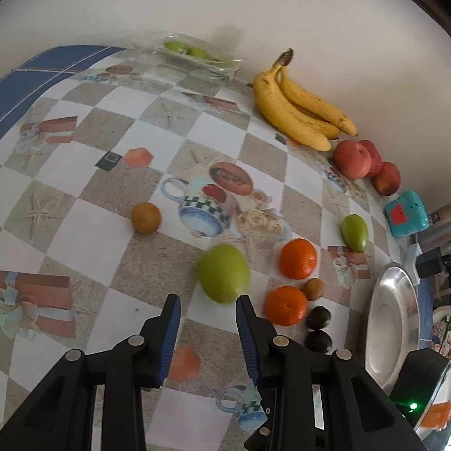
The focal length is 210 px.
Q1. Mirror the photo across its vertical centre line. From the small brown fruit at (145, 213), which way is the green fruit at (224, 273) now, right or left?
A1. left

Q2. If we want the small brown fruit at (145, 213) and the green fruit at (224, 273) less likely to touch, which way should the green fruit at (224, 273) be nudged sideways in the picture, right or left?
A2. right

